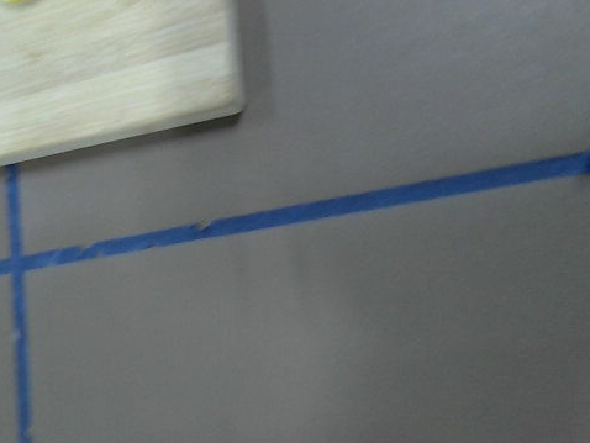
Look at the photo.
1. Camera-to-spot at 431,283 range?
29.2 cm.
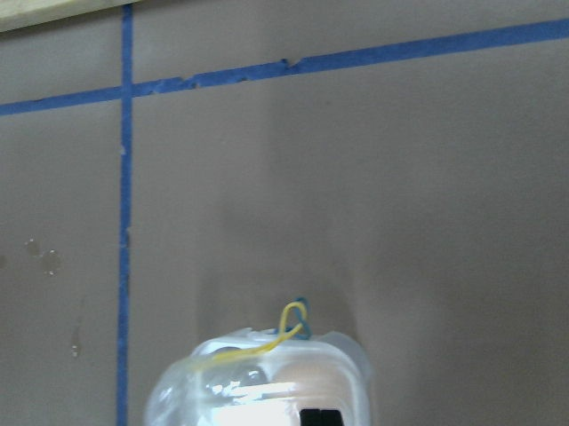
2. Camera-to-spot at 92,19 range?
32.3 cm.
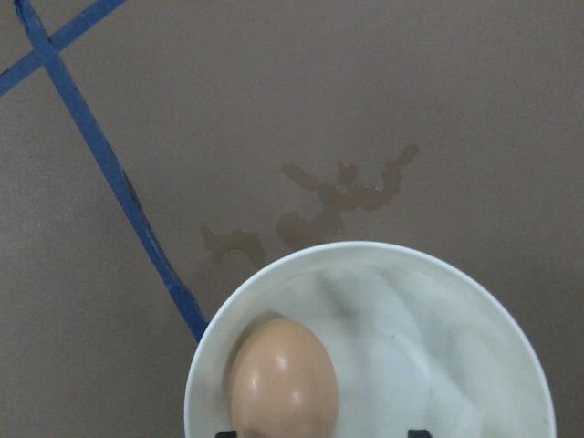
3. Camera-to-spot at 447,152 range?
18.6 cm.
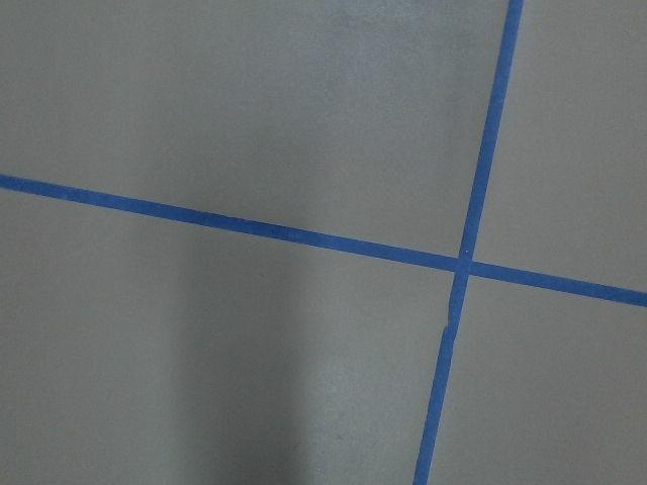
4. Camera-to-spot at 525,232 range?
33.0 cm.
